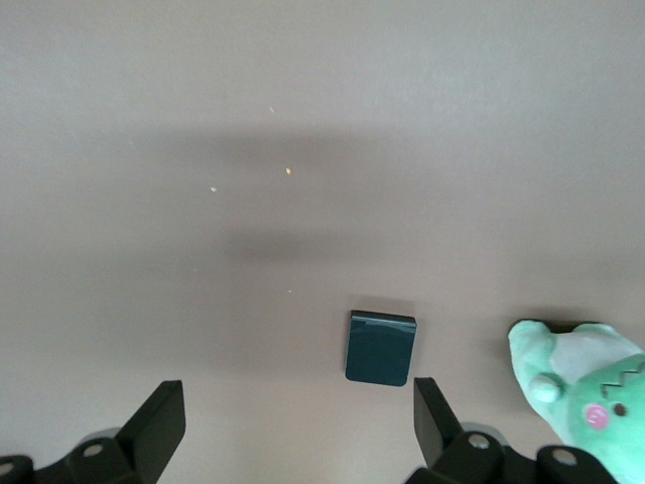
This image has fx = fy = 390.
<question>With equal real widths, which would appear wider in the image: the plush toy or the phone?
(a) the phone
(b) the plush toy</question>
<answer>b</answer>
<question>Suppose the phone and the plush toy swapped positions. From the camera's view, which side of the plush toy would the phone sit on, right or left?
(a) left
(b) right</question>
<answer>b</answer>
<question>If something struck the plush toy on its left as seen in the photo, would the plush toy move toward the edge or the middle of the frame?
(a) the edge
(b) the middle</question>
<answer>a</answer>
